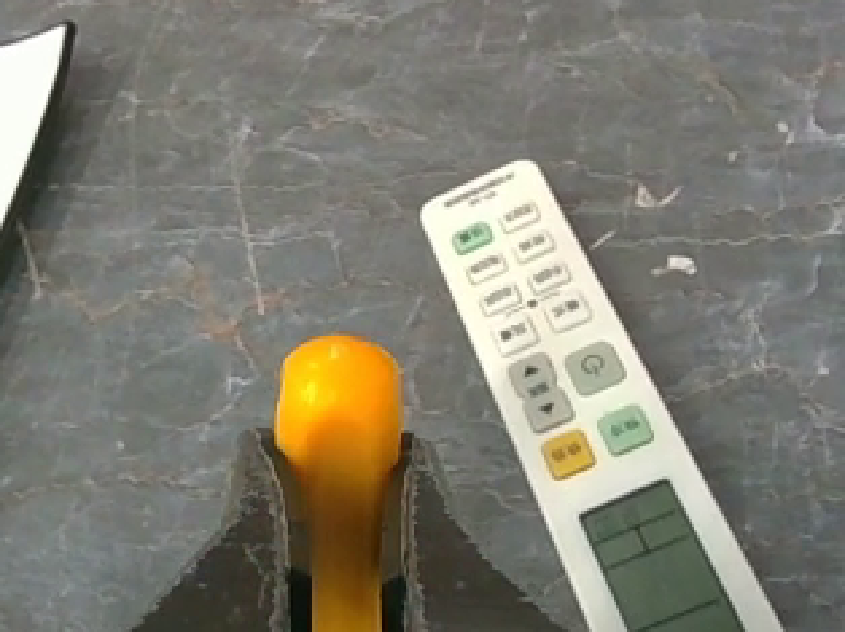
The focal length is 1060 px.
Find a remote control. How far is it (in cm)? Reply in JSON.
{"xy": [668, 590], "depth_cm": 21.8}
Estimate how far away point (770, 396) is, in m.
0.251
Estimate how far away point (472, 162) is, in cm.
32.2
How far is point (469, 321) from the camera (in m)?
0.269
